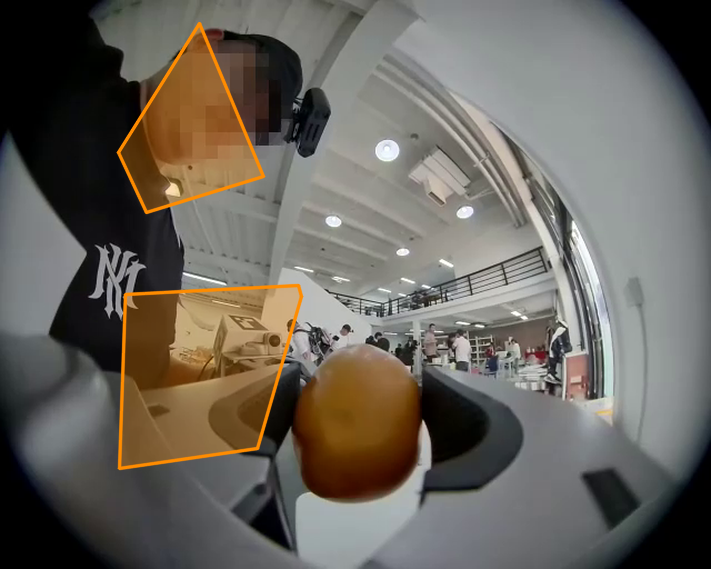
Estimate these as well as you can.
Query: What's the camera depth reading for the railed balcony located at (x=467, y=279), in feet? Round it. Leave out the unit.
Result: 17
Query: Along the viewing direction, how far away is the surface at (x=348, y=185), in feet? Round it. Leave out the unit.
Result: 15
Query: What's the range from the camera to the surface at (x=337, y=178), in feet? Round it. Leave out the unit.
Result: 14
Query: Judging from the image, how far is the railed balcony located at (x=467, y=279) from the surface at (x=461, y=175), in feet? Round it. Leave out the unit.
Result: 11
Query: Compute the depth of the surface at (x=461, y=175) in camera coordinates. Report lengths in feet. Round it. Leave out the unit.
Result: 12
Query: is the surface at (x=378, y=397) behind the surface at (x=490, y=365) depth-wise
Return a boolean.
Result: False
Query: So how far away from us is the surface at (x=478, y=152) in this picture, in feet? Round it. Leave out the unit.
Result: 9
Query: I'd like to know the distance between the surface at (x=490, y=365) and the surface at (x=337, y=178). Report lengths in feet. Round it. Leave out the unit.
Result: 22
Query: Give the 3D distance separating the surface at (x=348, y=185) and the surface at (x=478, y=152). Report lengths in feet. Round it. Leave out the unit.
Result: 12
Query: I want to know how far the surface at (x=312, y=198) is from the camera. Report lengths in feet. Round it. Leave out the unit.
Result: 16
